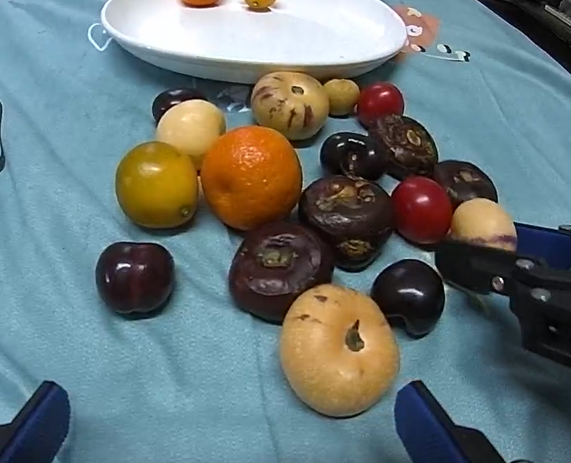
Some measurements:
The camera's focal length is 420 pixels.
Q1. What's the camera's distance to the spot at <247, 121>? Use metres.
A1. 0.254

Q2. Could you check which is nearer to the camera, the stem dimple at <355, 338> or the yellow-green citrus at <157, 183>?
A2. stem dimple

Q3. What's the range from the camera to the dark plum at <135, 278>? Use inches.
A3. 5.9

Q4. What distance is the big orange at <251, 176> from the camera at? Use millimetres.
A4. 171

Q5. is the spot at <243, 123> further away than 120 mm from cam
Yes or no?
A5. Yes.

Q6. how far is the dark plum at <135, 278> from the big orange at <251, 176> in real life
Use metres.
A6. 0.062

